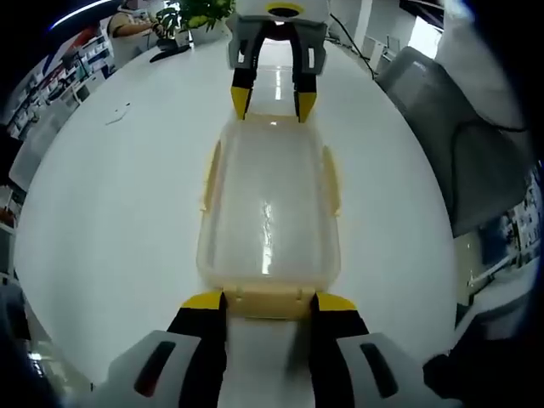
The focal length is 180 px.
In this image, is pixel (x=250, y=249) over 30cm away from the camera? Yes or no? no
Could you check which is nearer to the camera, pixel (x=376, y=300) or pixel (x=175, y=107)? pixel (x=376, y=300)
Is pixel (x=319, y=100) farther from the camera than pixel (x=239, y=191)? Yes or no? yes
